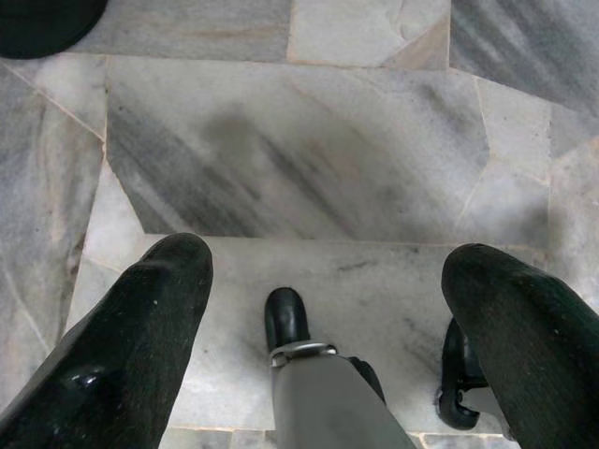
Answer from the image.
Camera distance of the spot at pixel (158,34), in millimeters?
685
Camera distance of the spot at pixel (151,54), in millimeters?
681
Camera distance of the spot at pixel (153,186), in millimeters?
662
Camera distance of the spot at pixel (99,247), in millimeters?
652
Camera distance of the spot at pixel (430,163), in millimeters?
686
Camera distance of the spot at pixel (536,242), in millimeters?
686
